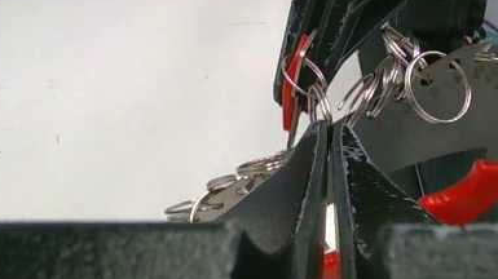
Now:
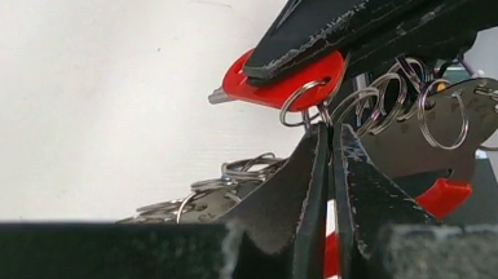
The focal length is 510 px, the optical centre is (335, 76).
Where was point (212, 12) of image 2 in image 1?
[249, 31]
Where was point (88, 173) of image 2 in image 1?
[162, 199]
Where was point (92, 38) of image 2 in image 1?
[148, 78]
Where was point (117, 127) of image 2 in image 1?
[180, 153]
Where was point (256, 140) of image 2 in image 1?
hidden
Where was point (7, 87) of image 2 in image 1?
[85, 135]
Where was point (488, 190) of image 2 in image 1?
out of view
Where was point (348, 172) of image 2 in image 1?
on the gripper
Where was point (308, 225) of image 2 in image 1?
on the gripper
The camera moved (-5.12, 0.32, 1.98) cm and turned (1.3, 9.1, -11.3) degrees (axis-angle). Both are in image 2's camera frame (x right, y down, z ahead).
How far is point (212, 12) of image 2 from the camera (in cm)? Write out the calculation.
In image 1: (249, 31)
Lens distortion: small
Corrected for the turn = (249, 31) rotated by (-1.3, -9.1, 11.3) degrees = (173, 16)
Shift in x = 173 - 212 = -39 px
Pixels from centre = 173 - 335 = -162 px
Depth = (focal length · move right - pixels from centre · move ahead) / shift = (510 · (-5.12) - (-162) · 1.98) / (-39) = (-2611.2 - (-320.76)) / (-39) = -2290.44 / (-39) = 58.7 cm
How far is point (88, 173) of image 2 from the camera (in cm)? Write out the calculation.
In image 1: (162, 199)
Lens distortion: small
Corrected for the turn = (162, 199) rotated by (-1.3, -9.1, 11.3) degrees = (41, 173)
Shift in x = 41 - 88 = -47 px
Pixels from centre = 41 - 335 = -294 px
Depth = (focal length · move right - pixels from centre · move ahead) / shift = (510 · (-5.12) - (-294) · 1.98) / (-47) = (-2611.2 - (-582.12)) / (-47) = -2029.08 / (-47) = 43.2 cm
